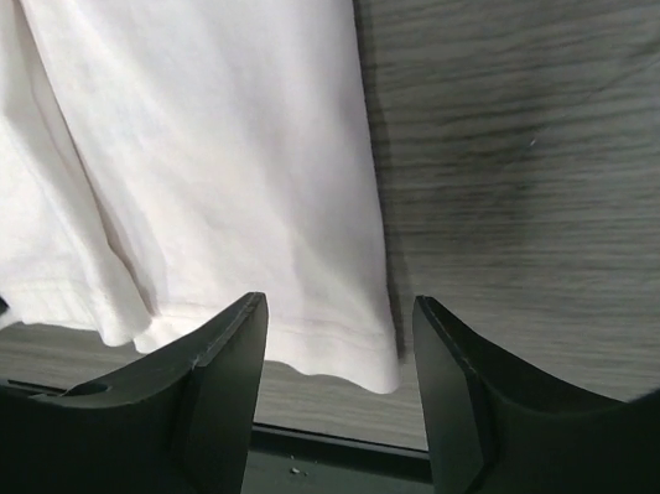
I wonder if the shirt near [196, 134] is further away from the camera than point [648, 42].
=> yep
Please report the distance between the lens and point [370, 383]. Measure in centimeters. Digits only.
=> 18.2
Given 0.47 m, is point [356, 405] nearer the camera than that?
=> yep
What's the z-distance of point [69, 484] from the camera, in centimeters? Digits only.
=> 5.1
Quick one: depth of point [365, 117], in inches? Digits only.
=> 5.6
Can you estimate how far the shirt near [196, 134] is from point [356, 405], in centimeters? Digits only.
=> 12.5
